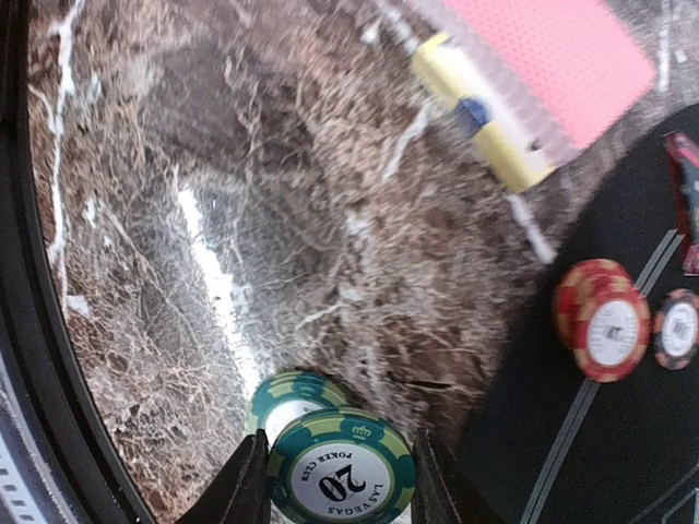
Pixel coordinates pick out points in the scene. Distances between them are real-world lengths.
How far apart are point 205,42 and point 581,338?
0.20 metres

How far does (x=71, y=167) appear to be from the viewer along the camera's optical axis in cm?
13.9

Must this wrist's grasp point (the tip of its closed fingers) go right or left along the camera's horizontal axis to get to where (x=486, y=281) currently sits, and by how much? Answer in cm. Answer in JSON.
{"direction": "right", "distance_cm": 5.5}

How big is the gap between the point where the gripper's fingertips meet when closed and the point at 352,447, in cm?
1.4

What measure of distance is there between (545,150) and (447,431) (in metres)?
0.11

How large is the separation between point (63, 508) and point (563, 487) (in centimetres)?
25.7

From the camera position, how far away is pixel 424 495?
78 millimetres

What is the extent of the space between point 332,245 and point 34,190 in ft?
0.49

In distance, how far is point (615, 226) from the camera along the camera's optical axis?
13.1 centimetres

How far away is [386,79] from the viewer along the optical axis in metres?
0.14

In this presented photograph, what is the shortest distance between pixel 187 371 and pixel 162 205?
0.220 ft

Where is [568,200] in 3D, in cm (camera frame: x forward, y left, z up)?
(13.4, -9.5, 2.6)

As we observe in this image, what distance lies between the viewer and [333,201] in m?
0.14

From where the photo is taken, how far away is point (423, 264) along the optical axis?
5.32 inches

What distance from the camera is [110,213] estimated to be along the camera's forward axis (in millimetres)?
138

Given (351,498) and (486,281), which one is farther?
(486,281)

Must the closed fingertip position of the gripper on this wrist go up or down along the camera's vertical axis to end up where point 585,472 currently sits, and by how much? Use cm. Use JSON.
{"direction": "down", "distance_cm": 4.7}

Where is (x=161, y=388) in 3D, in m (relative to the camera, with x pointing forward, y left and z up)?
(0.137, 0.074, -0.052)

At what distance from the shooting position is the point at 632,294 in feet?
0.38

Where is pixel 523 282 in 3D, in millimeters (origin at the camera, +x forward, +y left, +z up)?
(134, -72, -8)

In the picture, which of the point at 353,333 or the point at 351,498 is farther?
the point at 353,333

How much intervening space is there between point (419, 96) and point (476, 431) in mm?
135

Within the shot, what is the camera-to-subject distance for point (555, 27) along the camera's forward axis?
3.87 inches

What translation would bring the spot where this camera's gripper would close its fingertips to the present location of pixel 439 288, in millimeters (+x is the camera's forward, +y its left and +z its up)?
(41, -37, 42)
